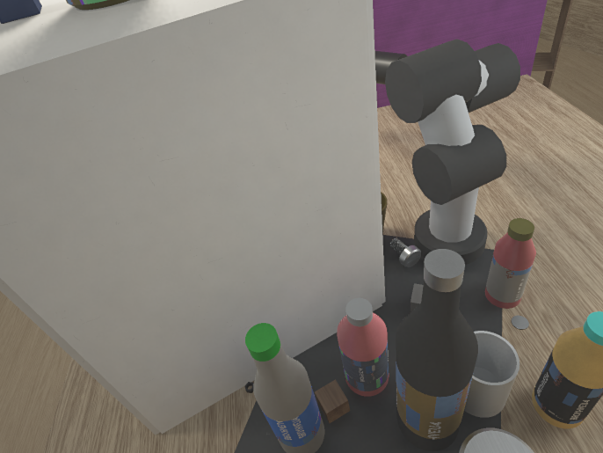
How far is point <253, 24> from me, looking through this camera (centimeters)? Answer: 31.1 centimetres
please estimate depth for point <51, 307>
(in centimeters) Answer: 37.2 centimetres
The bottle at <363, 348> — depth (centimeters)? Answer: 47.5 centimetres
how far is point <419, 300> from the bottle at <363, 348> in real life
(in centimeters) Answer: 16.9 centimetres
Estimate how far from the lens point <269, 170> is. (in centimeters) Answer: 39.7 centimetres
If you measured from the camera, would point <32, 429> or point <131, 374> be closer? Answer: Point <131, 374>
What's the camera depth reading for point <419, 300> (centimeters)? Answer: 60.5 centimetres
